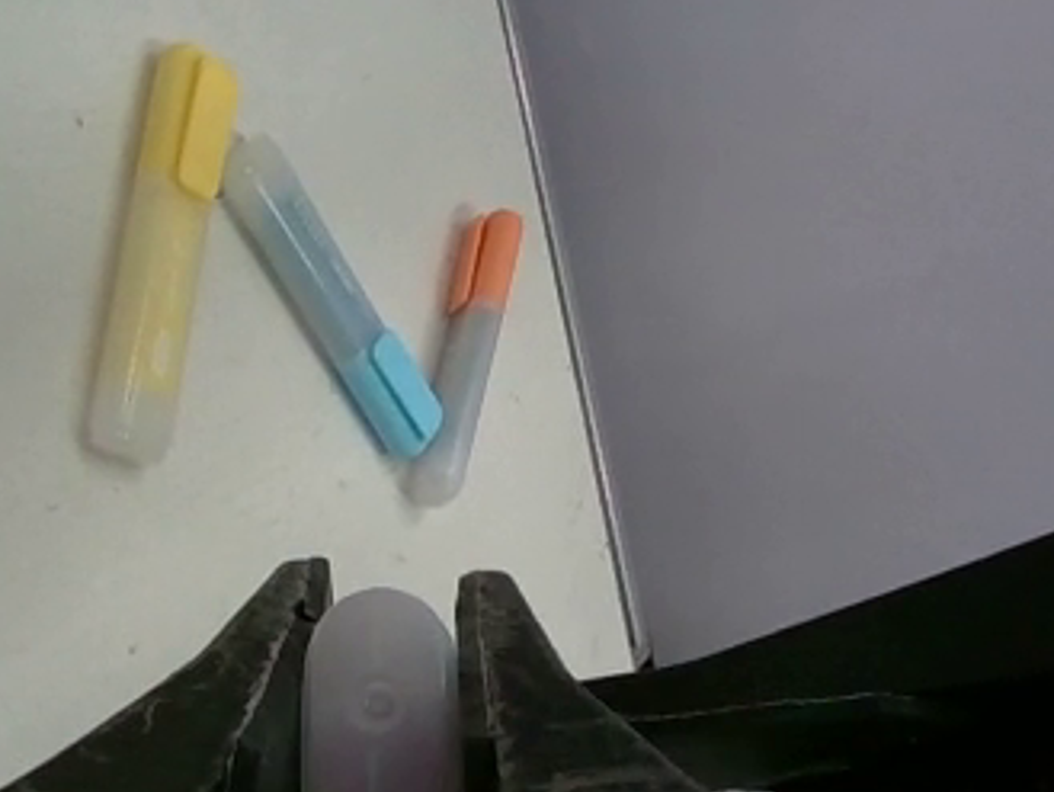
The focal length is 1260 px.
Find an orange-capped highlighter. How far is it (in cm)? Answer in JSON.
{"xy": [466, 354], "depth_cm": 45.1}
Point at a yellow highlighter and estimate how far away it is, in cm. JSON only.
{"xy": [155, 251], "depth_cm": 33.3}
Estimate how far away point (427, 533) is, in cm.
44.8
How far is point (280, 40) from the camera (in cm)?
39.8
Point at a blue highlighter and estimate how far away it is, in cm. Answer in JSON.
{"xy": [325, 290], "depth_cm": 39.1}
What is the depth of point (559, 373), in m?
0.535
